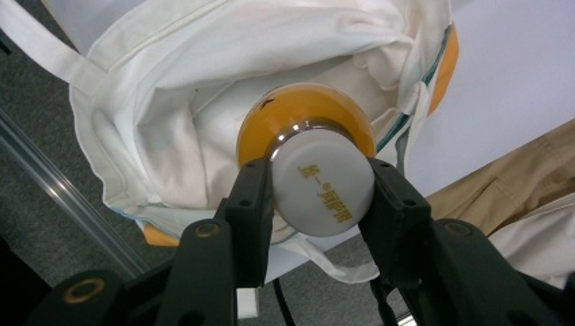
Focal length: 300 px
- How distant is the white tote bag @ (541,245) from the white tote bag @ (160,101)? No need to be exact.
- Approximately 473 millimetres
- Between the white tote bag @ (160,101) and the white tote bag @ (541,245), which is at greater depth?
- The white tote bag @ (541,245)
